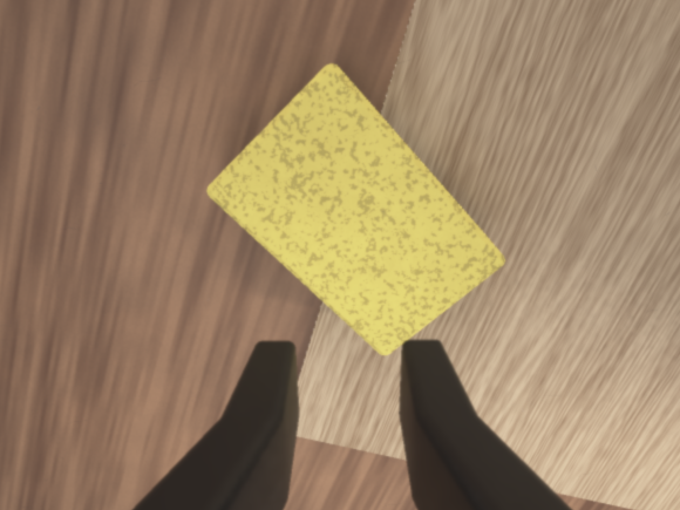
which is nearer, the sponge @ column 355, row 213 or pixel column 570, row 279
That's the sponge @ column 355, row 213.
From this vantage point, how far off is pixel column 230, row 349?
It's roughly 23 cm from the lens.
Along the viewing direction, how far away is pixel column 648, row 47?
It's about 18 cm away.
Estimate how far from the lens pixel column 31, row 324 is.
About 22 cm.
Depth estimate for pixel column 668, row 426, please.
The camera is 24 cm from pixel column 668, row 426.
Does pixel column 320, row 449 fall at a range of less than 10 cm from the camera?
no
